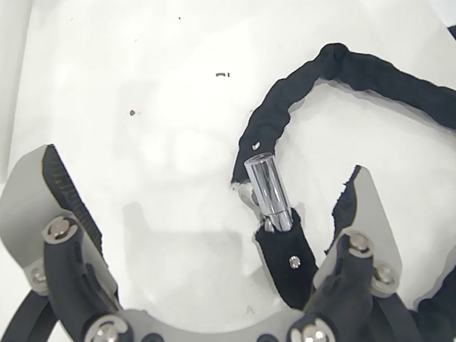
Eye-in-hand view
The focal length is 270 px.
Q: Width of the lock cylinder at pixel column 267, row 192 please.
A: about 0.7 inches
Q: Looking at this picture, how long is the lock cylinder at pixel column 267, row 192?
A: about 1.9 inches
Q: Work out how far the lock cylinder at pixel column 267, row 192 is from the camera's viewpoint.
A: about 6.6 inches
